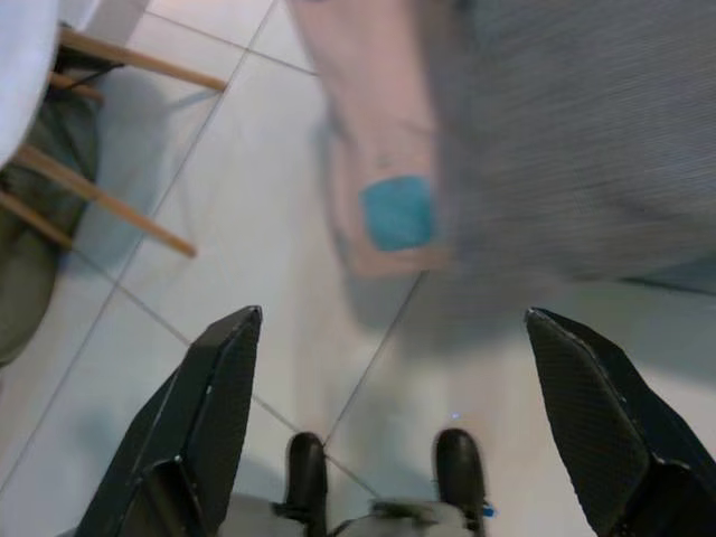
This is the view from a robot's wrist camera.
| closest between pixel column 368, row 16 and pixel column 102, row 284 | pixel column 368, row 16 |
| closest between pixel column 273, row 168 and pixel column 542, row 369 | pixel column 542, row 369 |
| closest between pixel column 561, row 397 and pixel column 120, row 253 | pixel column 561, row 397 |
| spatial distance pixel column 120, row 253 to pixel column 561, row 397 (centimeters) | 108 |
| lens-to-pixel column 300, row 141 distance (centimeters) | 90 |
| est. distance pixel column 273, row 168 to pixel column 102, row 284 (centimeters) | 48 |
